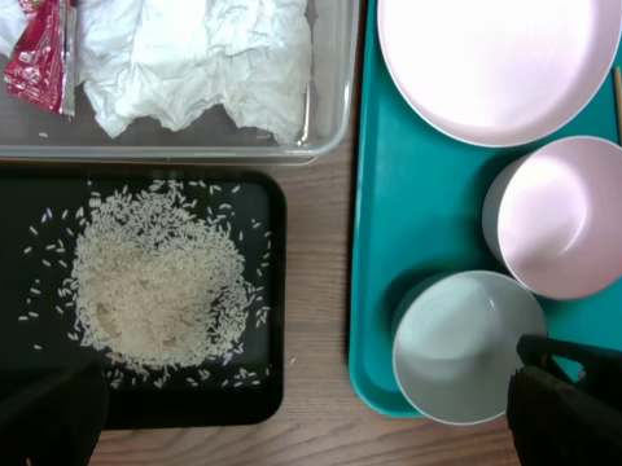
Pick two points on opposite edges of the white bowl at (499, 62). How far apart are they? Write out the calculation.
Real size ~ 16.8 cm
Edges: (390, 73), (607, 73)
Size in the image = 607 - 390 = 217 px
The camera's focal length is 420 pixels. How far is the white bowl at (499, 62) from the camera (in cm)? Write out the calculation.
Depth = focal length * real size / size in the image = 420 * 16.8 / 217 = 32.5 cm
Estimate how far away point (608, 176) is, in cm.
32.1
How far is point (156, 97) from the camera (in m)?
0.278
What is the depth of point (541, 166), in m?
0.329
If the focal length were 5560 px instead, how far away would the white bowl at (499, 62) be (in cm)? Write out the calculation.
Depth = focal length * real size / size in the image = 5560 * 16.8 / 217 = 430.5 cm
